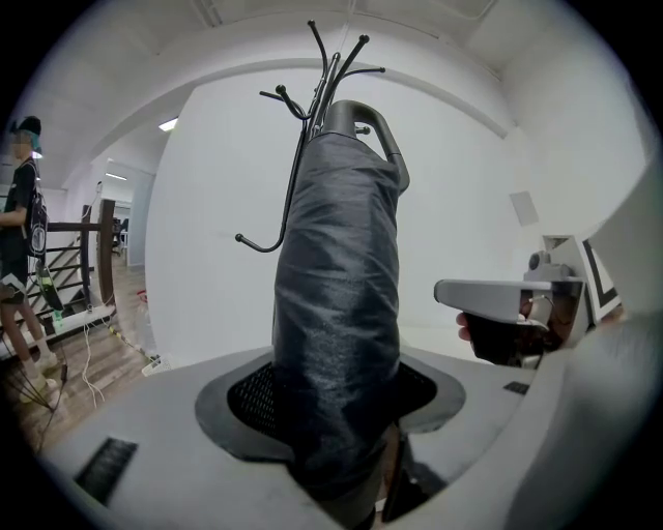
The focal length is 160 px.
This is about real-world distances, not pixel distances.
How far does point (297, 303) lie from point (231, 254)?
29.56 inches

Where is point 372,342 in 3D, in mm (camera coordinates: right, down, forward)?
(17, 33, 62)

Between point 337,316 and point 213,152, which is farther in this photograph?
point 213,152

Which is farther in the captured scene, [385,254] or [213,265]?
[213,265]

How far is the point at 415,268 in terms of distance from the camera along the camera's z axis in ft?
2.221

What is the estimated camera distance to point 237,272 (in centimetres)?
66.8

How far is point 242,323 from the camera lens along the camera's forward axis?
27.12 inches

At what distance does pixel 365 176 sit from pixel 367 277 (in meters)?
0.053

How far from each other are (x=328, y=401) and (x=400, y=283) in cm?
70.5

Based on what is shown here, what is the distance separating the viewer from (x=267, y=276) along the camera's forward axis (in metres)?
0.673

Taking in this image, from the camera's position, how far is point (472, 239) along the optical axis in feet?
2.199

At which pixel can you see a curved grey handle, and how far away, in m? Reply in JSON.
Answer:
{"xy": [390, 139], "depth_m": 0.115}

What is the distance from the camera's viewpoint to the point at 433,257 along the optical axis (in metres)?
0.674

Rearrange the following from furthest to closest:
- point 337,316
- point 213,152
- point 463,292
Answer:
point 213,152
point 463,292
point 337,316

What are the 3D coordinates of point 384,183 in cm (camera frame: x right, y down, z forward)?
(2.9, -4.5, 7.8)

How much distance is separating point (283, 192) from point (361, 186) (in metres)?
0.672

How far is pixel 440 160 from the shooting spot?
0.632m

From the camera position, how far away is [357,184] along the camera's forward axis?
0.239 feet
